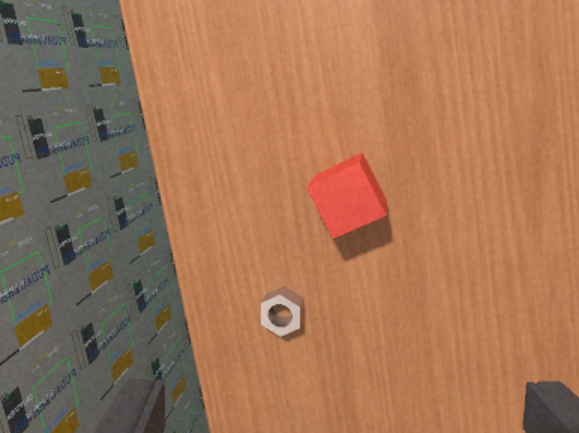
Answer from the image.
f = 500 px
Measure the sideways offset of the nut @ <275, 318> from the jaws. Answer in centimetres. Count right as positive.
-2.2
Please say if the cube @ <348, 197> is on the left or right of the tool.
right
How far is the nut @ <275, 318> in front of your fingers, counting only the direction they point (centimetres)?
25.4
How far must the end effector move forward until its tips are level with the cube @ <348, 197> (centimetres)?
20.0
